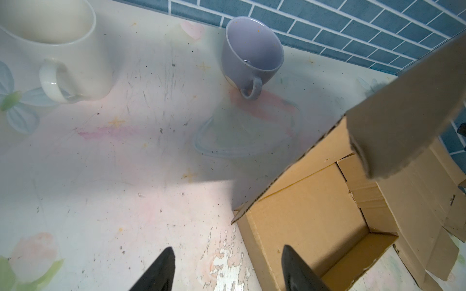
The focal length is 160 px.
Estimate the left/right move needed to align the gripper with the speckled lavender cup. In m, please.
right: 0.064 meters

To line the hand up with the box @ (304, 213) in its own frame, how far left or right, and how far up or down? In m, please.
right: 0.150 meters; down: 0.135 meters

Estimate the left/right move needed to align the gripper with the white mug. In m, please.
left: 0.213 meters

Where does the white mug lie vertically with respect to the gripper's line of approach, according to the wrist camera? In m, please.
up: 0.133 meters

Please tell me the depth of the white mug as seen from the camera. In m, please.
roughly 0.203 meters

